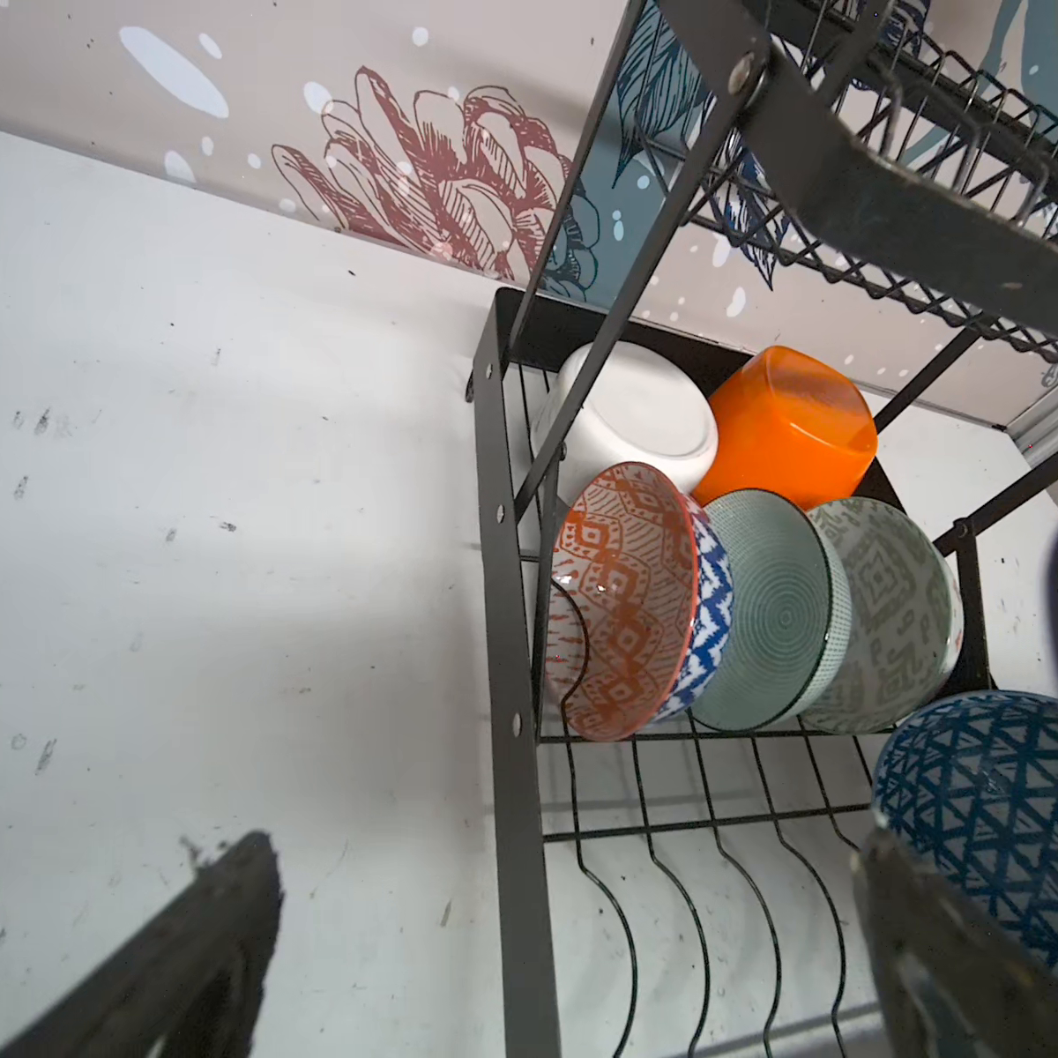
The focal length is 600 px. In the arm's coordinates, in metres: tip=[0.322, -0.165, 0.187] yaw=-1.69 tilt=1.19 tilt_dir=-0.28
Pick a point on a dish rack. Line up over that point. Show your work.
Dish rack: at (828, 141)
Where the gripper would land: (379, 967)
Offset right in the picture ~ 0.032 m
Offset up in the picture ~ 0.114 m
Picture right, in the arm's axes = (cos(yaw), sin(yaw)) = (cos(-1.69), sin(-1.69)) = (-0.119, -0.993)
Picture up, in the arm's axes = (-sin(yaw), cos(yaw)) = (0.993, -0.119)
Move = offset right * picture right + offset up * picture up = 0.032 * (-0.119, -0.993) + 0.114 * (0.993, -0.119) = (0.109, -0.045) m
Target = tip + move = (0.322, -0.165) + (0.109, -0.045) = (0.431, -0.210) m
Distance to move = sqrt(0.109**2 + (-0.045)**2) = 0.118 m
Lined up before moving (within 0.02 m)? 0.118 >= 0.02, so no
